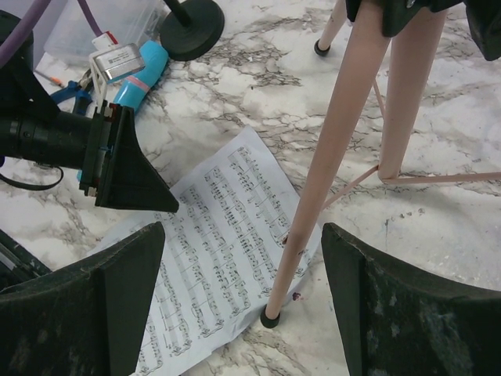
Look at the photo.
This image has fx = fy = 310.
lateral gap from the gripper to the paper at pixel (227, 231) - 2.4 centimetres left
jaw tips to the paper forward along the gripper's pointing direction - 12.0 centimetres
